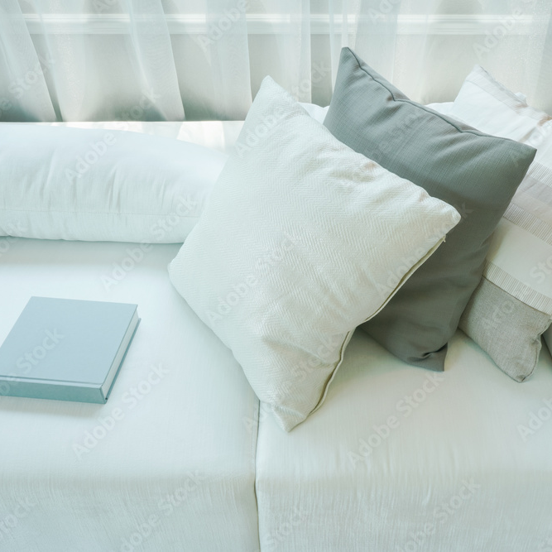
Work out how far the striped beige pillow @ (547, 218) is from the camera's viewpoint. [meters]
about 1.38 meters

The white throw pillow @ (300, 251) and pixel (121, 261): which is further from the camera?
pixel (121, 261)

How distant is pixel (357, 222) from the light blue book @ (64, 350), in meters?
about 0.53 meters

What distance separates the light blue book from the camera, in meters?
about 1.40 meters

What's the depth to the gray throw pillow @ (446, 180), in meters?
about 1.35 meters

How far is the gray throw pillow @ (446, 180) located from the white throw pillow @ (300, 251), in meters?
about 0.26 meters

